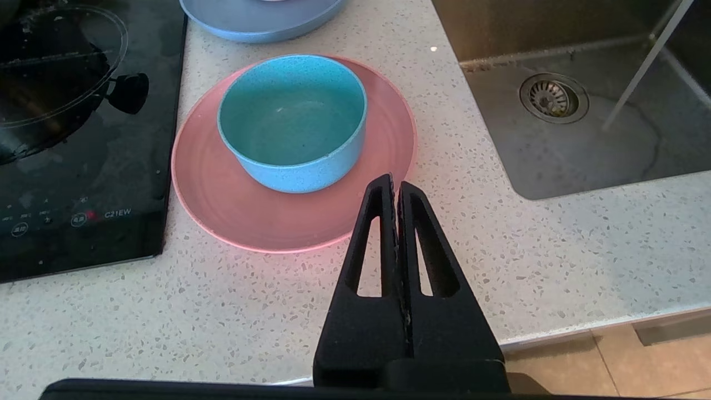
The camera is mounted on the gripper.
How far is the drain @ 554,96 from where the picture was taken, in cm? 55.9 centimetres.
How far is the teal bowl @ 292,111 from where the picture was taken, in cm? 27.3 centimetres.
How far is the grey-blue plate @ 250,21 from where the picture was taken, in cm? 34.5 centimetres.
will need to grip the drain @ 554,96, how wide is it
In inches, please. 4.1 inches.
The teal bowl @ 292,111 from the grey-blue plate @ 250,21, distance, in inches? 5.5 inches.
